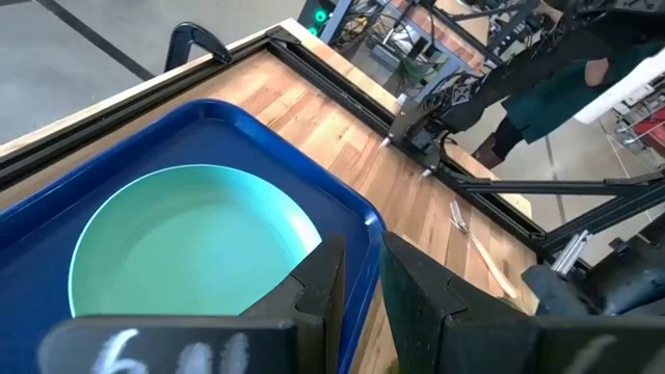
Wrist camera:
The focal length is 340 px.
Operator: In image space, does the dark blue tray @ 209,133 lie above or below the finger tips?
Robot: above
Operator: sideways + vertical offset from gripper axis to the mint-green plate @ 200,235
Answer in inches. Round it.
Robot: left: 6in / down: 5in
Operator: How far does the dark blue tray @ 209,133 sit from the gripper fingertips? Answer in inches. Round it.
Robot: 17in
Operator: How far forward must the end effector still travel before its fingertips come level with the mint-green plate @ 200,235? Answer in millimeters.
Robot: 244mm
